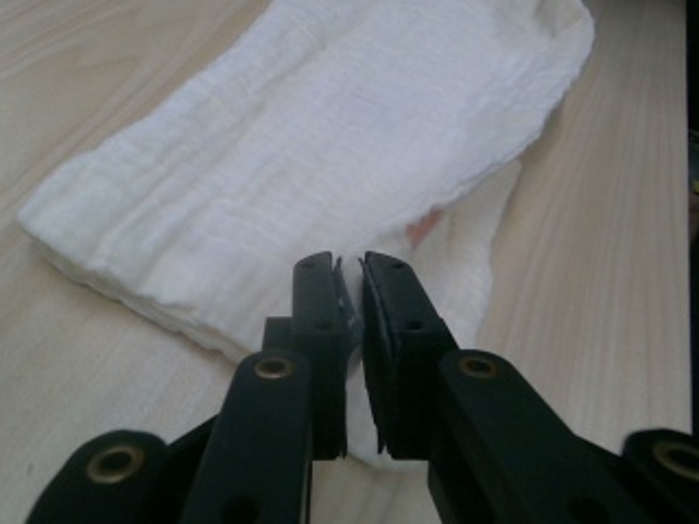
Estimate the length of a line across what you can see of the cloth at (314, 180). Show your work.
Real size ≈ 17.6 cm
Edges: (46, 180), (514, 180)
Size in pixels = 514 - 46 = 468 px
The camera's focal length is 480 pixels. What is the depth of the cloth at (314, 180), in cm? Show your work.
Depth = focal length * real size / size in pixels = 480 * 17.6 / 468 = 18.1 cm
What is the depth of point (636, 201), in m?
0.209
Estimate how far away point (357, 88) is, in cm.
19.8
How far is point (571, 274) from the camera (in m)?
0.179
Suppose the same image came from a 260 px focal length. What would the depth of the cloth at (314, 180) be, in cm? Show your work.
Depth = focal length * real size / size in pixels = 260 * 17.6 / 468 = 9.8 cm
